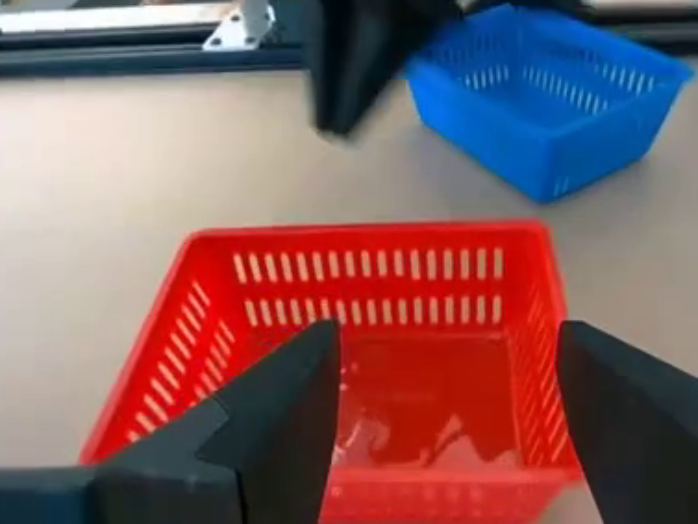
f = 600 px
> Which way should the end effector shift to line up with the blue basket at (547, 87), left or right?
right
> by how far is the blue basket above or below the gripper axis in the wrist cam image
Measure in millimeters.
up by 12 mm
> How much more forward travel do the fingers need to be level with the blue basket, in millimeters?
340 mm
